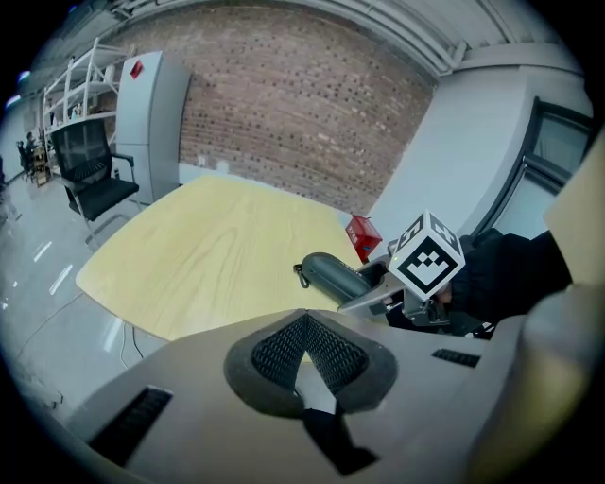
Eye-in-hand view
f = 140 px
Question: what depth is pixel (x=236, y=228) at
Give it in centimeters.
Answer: 31.3

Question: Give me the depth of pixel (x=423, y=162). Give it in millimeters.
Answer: 1105

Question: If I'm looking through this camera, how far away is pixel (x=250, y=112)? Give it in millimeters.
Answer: 1105

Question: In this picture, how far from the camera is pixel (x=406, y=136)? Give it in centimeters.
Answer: 124.4

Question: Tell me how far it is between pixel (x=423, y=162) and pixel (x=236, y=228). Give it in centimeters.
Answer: 177.6

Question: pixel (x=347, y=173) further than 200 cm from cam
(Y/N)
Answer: N

